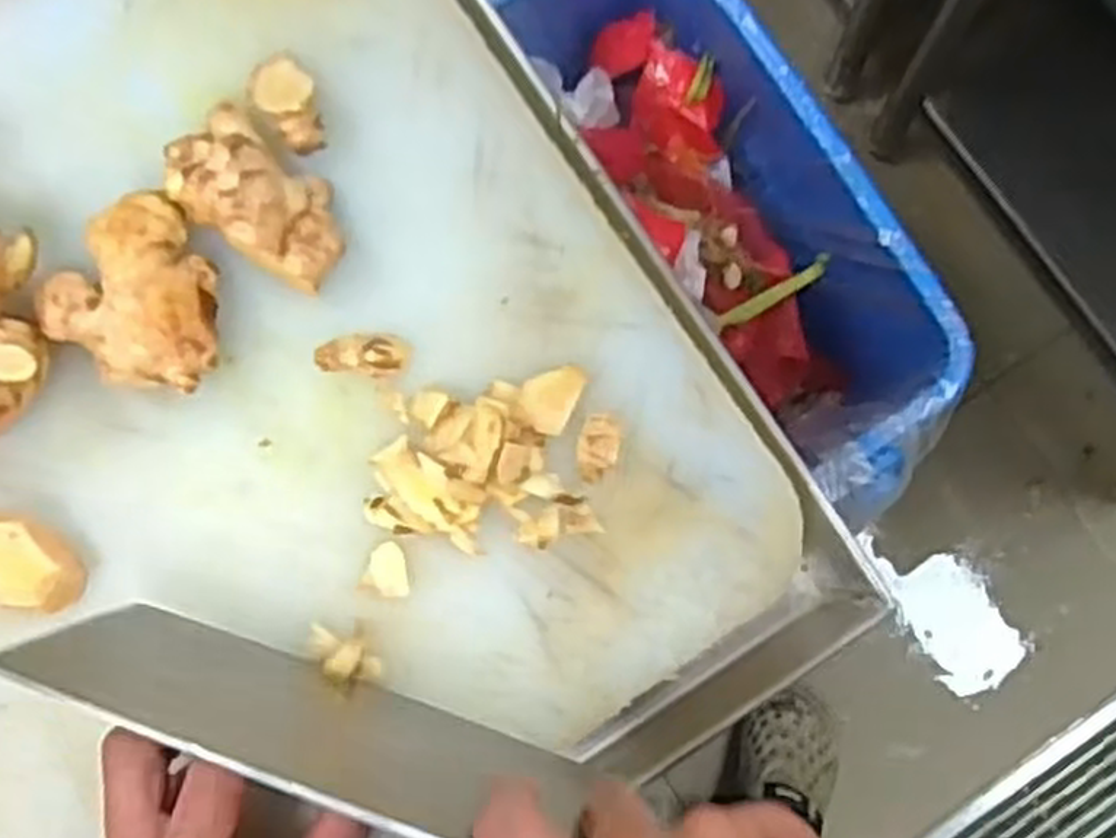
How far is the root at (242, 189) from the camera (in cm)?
45.9
